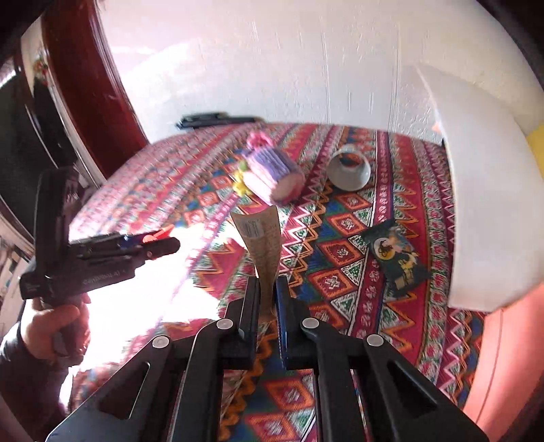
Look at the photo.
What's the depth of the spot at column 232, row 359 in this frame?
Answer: 2.6in or so.
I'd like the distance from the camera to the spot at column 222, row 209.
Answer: Roughly 12.2in.
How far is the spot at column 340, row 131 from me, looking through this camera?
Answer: Close to 15.5in.
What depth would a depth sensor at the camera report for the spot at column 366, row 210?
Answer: I'd estimate 9.6in.
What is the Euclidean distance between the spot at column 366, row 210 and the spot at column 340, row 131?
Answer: I'd say 9.5in.
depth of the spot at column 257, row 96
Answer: Roughly 20.8in.
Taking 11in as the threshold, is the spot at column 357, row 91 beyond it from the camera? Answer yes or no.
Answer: yes
